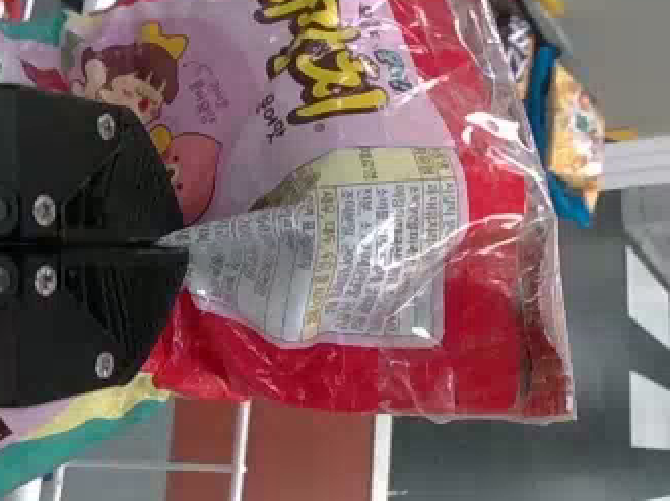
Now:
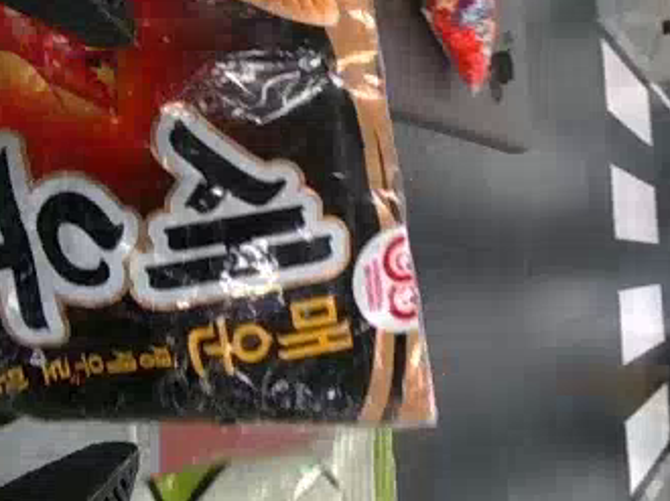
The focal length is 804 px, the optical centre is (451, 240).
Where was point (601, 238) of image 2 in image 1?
[617, 444]
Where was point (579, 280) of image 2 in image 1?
[593, 493]
